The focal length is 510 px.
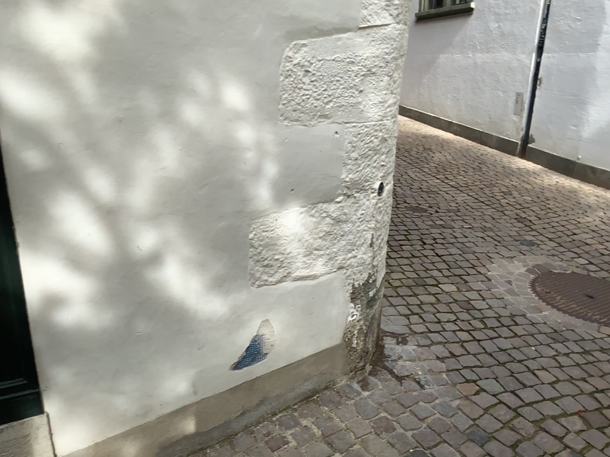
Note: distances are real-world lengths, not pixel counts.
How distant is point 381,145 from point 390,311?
1200 millimetres

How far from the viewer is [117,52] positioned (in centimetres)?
135

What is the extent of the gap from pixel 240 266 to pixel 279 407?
673 millimetres

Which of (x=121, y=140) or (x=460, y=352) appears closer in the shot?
(x=121, y=140)

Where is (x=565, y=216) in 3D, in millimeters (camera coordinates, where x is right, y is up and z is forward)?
(2445, 112, 4668)

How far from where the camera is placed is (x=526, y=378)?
7.70 feet

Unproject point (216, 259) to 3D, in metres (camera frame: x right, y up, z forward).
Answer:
(-0.28, -0.10, 1.72)

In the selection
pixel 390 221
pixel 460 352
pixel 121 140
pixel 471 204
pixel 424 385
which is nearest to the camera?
pixel 121 140

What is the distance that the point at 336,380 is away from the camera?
7.34ft

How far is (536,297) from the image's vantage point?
3.16m

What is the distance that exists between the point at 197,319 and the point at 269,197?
1.59 feet

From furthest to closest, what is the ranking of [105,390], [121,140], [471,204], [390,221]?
[471,204] → [390,221] → [105,390] → [121,140]

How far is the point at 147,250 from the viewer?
1.56m

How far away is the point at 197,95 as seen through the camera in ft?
4.94

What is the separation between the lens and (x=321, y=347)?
214 cm

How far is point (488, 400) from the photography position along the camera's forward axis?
2189 millimetres

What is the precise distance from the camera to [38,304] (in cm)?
141

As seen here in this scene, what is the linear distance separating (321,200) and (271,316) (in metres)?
0.48

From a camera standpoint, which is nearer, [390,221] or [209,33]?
[209,33]

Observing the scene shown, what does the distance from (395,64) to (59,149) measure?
123 centimetres

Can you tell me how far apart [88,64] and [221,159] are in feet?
1.55

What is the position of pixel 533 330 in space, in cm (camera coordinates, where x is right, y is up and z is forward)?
(128, -56, 276)

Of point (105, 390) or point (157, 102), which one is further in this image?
point (105, 390)
